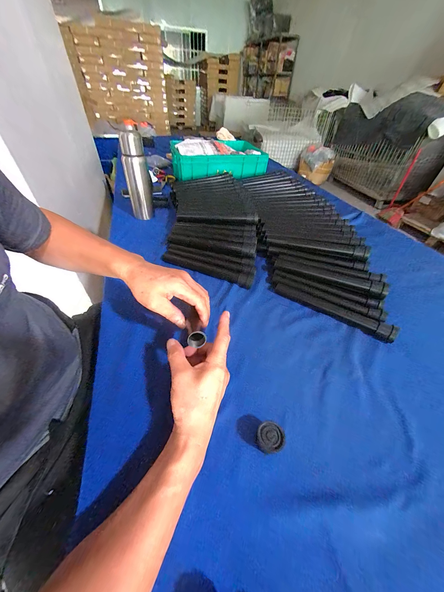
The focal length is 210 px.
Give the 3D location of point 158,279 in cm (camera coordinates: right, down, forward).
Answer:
(-9.2, -2.4, 30.7)

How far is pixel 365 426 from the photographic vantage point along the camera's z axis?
313mm

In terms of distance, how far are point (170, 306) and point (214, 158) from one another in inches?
31.30

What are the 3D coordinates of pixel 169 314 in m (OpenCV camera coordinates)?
(-0.081, 0.029, 0.327)

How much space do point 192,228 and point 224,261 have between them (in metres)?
0.157

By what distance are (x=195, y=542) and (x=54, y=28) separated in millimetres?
1914

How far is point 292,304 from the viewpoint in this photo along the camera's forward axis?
48.1 cm

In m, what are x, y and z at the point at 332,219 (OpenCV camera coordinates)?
(0.328, -0.228, 0.632)

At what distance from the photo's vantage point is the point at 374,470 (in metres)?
0.274

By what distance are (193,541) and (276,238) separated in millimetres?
585

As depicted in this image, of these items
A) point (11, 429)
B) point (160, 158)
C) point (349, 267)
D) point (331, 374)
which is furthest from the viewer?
point (160, 158)

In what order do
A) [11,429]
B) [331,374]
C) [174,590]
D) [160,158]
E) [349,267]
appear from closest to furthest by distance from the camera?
[174,590] → [11,429] → [331,374] → [349,267] → [160,158]

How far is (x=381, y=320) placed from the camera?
16.69 inches

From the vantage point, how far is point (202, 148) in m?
0.896

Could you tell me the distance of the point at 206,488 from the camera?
265 millimetres

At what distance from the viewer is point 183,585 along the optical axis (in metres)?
0.207

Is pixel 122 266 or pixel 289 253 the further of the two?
pixel 289 253

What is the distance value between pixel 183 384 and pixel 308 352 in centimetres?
25.4

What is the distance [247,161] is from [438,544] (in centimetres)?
108.3

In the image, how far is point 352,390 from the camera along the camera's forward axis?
0.354 m

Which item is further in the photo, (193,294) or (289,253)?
(289,253)

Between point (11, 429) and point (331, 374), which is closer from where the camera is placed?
point (11, 429)

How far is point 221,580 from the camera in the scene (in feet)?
0.682
